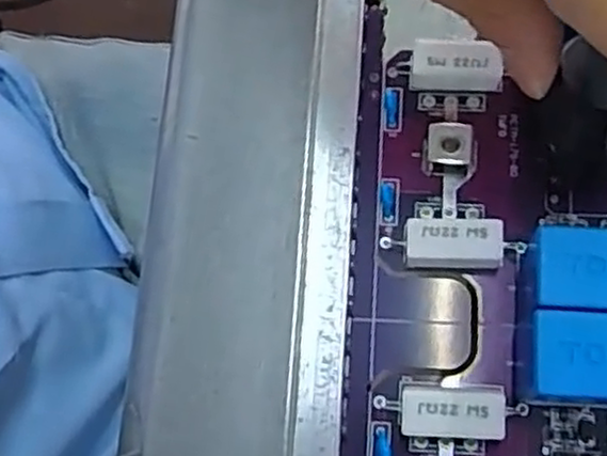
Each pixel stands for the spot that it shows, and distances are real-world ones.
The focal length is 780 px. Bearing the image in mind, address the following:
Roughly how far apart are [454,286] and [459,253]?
1.0cm

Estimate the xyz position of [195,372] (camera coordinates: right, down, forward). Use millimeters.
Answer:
(-23, 31, 170)

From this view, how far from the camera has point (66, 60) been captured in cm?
39.0

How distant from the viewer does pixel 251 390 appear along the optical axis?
168 millimetres

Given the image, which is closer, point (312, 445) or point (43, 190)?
point (312, 445)

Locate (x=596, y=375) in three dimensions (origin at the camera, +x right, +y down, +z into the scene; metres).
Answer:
(0.056, 0.028, 0.145)

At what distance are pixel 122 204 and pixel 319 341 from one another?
203mm

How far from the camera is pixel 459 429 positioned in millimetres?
163

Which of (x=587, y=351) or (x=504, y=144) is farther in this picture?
(x=504, y=144)

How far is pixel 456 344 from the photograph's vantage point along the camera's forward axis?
17.7 centimetres

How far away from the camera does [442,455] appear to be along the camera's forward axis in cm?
17.2

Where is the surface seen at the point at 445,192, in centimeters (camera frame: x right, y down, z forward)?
(3.4, -0.9, 18.7)

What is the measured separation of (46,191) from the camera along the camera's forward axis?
31.7 centimetres

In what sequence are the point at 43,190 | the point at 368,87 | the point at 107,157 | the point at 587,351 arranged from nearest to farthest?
1. the point at 587,351
2. the point at 368,87
3. the point at 43,190
4. the point at 107,157

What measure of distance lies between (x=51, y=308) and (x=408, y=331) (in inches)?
6.59

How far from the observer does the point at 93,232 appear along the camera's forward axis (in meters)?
0.33

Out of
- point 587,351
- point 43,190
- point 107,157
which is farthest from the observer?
point 107,157

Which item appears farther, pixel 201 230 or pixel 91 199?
pixel 91 199

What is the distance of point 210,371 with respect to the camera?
17.0cm

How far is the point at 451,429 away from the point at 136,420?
0.07 meters

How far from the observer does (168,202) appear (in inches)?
7.23

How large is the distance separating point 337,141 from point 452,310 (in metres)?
0.05
